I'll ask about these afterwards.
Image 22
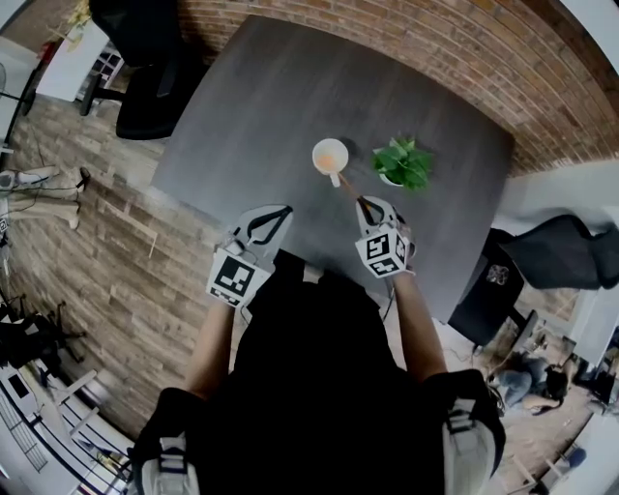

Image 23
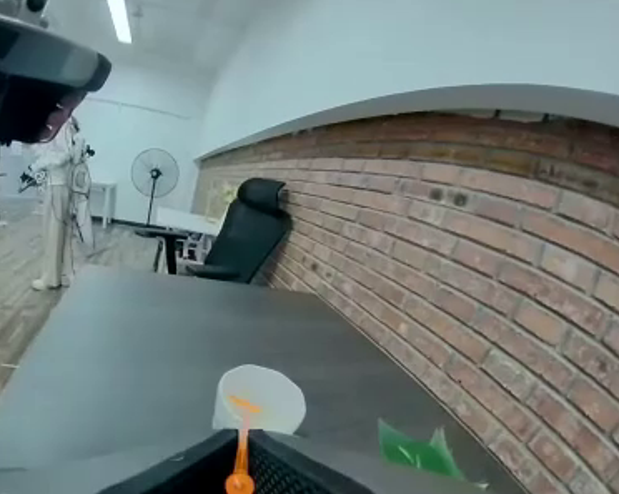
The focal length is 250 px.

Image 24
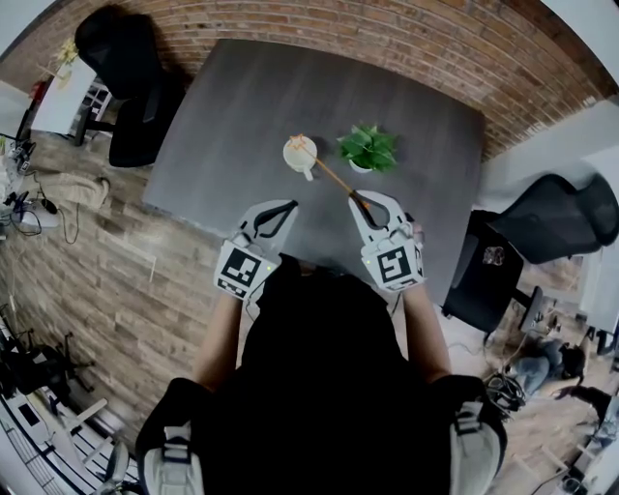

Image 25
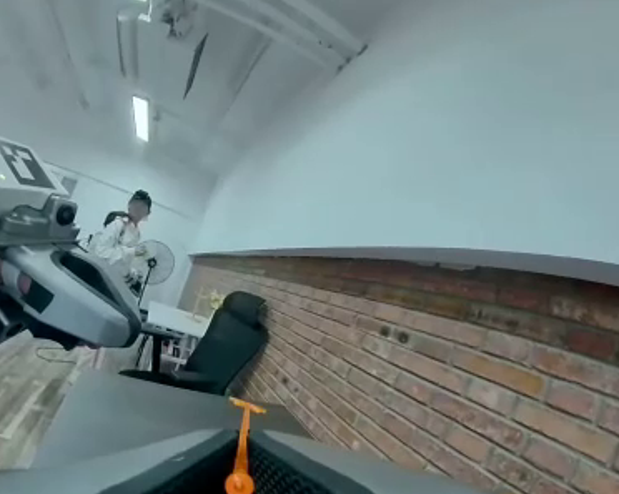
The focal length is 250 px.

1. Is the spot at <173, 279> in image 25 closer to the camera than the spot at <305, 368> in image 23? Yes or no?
no
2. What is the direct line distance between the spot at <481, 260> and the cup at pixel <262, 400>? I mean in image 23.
around 21.9 inches
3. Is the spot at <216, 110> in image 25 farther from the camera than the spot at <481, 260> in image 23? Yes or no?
yes
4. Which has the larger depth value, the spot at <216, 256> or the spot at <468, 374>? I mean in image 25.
the spot at <216, 256>
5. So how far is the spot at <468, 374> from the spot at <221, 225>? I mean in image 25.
around 100.9 inches
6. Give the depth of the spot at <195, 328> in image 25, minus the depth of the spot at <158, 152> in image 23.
-71.7 inches
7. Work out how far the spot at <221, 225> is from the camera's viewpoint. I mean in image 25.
around 104.4 inches
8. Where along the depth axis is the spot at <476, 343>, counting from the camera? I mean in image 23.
around 19.8 inches
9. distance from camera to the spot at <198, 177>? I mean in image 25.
around 167.3 inches
